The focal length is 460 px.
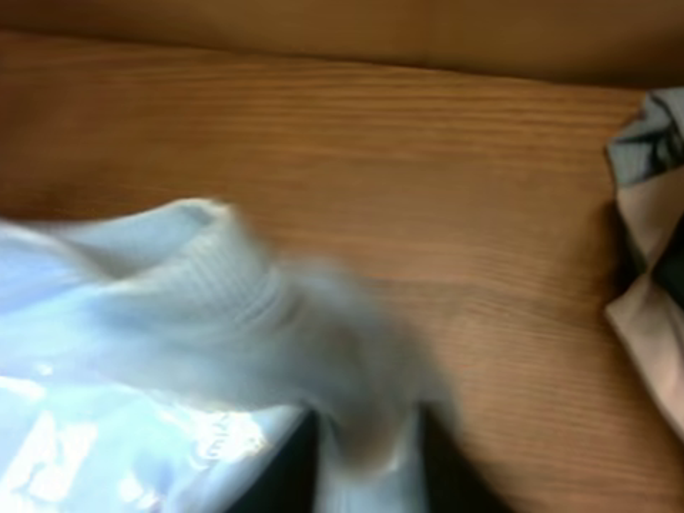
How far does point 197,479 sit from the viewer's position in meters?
0.28

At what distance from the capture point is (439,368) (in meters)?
0.28

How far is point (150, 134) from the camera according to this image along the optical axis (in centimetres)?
34.4

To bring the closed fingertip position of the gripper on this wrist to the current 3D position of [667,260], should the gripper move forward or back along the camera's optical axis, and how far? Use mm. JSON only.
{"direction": "forward", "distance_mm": 84}

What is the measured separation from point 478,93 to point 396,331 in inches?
6.92

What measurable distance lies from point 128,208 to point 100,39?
147mm

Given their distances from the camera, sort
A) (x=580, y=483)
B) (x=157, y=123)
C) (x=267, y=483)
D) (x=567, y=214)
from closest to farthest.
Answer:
(x=267, y=483) < (x=580, y=483) < (x=567, y=214) < (x=157, y=123)

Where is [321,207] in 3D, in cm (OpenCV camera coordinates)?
(-1.3, -3.3, 31.4)

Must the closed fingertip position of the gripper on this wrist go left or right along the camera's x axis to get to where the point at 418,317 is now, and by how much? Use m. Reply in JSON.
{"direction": "right", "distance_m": 0.043}

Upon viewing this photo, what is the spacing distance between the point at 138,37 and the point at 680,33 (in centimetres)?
36.7

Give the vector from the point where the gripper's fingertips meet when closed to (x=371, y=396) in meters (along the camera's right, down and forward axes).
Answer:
(0.013, 0.050, 0.183)

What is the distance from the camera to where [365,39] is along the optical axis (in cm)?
31.0

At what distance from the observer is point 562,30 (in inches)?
10.55

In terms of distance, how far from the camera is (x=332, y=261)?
0.30m

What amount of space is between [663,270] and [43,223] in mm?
376

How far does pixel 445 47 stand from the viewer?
30.4cm

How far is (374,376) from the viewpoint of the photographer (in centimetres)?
28.1

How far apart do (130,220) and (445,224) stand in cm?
21.6

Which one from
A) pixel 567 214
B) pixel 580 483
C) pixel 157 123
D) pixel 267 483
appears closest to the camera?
pixel 267 483

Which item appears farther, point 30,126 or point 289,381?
point 30,126

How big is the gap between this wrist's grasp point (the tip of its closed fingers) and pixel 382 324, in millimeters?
195

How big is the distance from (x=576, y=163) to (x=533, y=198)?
39 millimetres

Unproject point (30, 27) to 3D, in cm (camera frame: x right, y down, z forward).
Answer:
(-24.4, -18.0, 37.4)

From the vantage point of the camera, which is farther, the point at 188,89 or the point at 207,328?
the point at 188,89

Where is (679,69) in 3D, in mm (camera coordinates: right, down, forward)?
(217, -121, 282)

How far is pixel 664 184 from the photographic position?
0.763 feet

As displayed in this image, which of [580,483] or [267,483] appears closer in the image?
[267,483]
